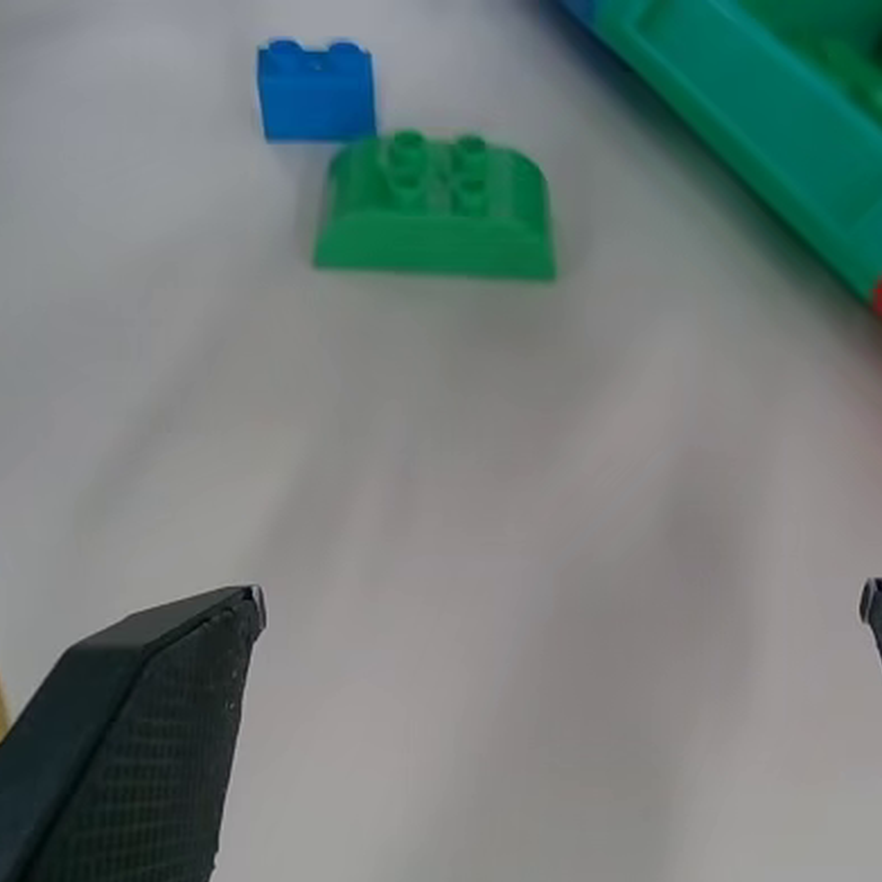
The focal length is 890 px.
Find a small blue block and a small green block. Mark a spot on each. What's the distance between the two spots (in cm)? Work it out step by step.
Small blue block: pixel (316, 91), depth ≈ 24.1 cm
Small green block: pixel (416, 204), depth ≈ 21.7 cm
Difference across the image ≈ 5.0 cm
Depth difference = 24.1 − 21.7 = 2.4 cm
Distance = √(difference across the image² + depth difference²) = √(5.0² + 2.4²) = 5.5 cm
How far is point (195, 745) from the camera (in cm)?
8.2
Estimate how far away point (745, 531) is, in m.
0.198
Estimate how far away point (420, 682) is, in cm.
17.4
